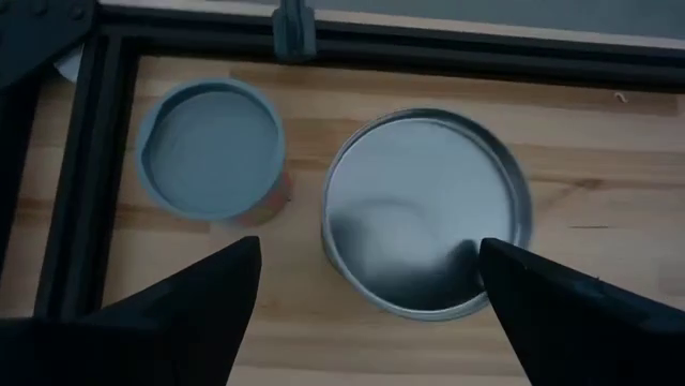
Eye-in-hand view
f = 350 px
Input: Would you say the smaller can at column 212, row 150 is left or right of the gripper?
Output: Hmm, left.
Input: What is the up/down distance the TCP must travel in the tool frame to align with the smaller can at column 212, row 150?
Output: Estimate: 2.1 cm up.
Input: Would the smaller can at column 212, row 150 remain out ahead of the end effector after it moves 2.4 cm forward?
Output: yes
